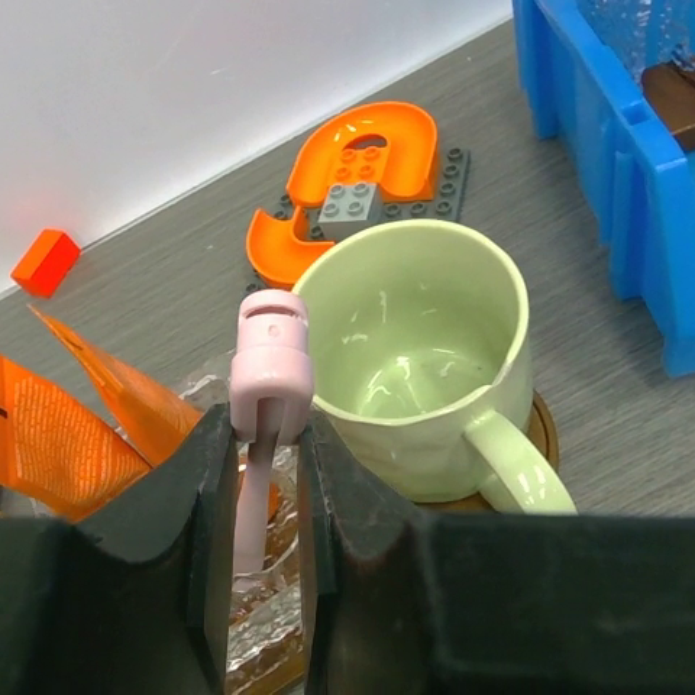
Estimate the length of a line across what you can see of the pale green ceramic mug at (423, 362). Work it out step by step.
Real size ≈ 11.0 cm
Opposite edges: (393, 223), (453, 498)
Apparent size = √((453 - 393)² + (498 - 223)²) = 281 px
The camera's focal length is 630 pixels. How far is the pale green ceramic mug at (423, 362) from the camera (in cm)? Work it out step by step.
Distance = focal length · real size / apparent size = 630 · 11.0 / 281 = 24.7 cm
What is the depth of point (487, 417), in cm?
19.9
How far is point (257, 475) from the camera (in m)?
0.130
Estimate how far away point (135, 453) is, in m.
0.221
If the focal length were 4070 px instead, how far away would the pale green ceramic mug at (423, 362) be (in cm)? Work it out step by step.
Distance = focal length · real size / apparent size = 4070 · 11.0 / 281 = 159.3 cm
